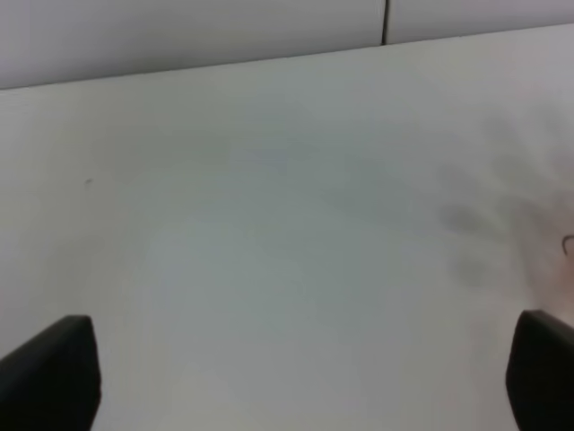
Operator: Measure how far the point at (103, 371) and the point at (215, 118) are from each other. Use metres. Number only.
Robot: 0.215
Operator: If you measured straight from the point at (129, 83) to the point at (369, 139) with a ruler, what would you get, in metres? Number only.
Robot: 0.212
Operator: Camera distance of the point at (369, 139), in metres? Number only.
Robot: 0.431
Operator: Could you estimate how far the point at (103, 371) is from the camera, in metres? Number only.
Robot: 0.337
Operator: If you stretched a string from the point at (437, 234) straight to the point at (461, 55), how long would it be, in metres? Number only.
Robot: 0.185
